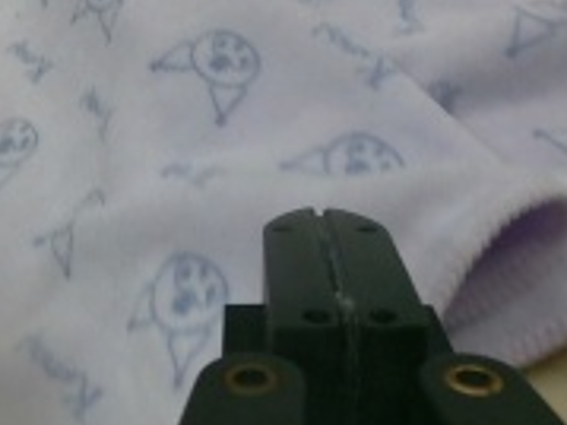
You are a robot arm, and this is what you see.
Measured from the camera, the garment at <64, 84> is 0.21 metres away.
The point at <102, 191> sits 0.18 metres from the camera.
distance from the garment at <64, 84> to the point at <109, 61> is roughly 0.02 metres
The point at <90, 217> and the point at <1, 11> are 0.12 metres apart.
